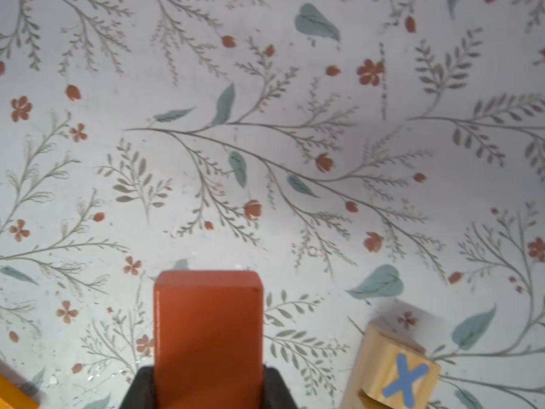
What's the range from the camera to pixel 384,377? (Unit: mm) Roughly is fine. about 180 millimetres
which one is more distant pixel 140,24 or pixel 254,308 pixel 140,24
Estimate the distance between the camera and pixel 278,361. (Unit: mm) Roughly is fine. about 203 millimetres
What is the depth value of pixel 334,270? (Unit: mm) Roughly is fine. about 209 millimetres
Tell me the distance from the viewpoint to pixel 36,131. (Unit: mm) Roughly is fine. about 187 millimetres
How far do you reckon pixel 140,24 is from pixel 384,377? (Unit: mm) Roughly is fine. about 250 millimetres
What's the camera depth reading for pixel 230,154? (Unit: mm) Roughly is fine. about 203 millimetres
